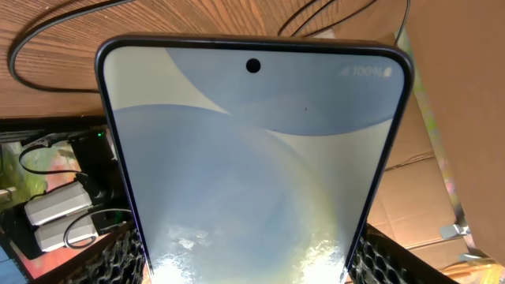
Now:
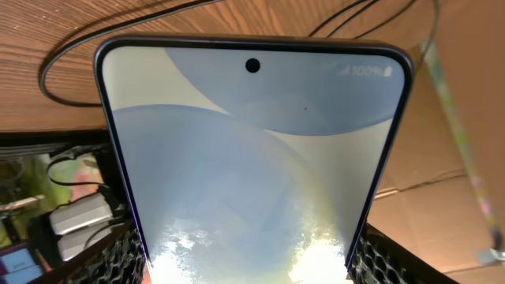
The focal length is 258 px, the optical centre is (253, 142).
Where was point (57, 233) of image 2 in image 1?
[33, 223]
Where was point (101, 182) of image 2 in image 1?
[78, 170]
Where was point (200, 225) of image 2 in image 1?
moved
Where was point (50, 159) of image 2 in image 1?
[22, 148]
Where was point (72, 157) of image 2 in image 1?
[47, 145]
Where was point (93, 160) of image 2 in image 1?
[69, 149]
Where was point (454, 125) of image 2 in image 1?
[424, 111]
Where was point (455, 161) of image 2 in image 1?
[425, 144]
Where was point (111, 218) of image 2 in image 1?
[91, 206]
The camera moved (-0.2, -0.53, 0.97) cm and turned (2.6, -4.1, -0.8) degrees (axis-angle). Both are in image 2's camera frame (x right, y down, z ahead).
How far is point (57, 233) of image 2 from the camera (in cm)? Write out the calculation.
Match in image 1: (33, 223)
Lens distortion: small
Corrected for the turn = (33, 223) rotated by (-2.6, 4.1, 0.8) degrees = (59, 228)
Shift in y = 228 - 233 = -5 px, too small to triangulate
Depth by eye ≈ 54.4 cm
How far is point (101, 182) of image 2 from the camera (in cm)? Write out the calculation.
Match in image 1: (78, 170)
Lens distortion: small
Corrected for the turn = (78, 170) rotated by (-2.6, 4.1, 0.8) degrees = (102, 178)
Shift in y = 178 - 182 = -4 px, too small to triangulate
Depth by eye ≈ 47.0 cm
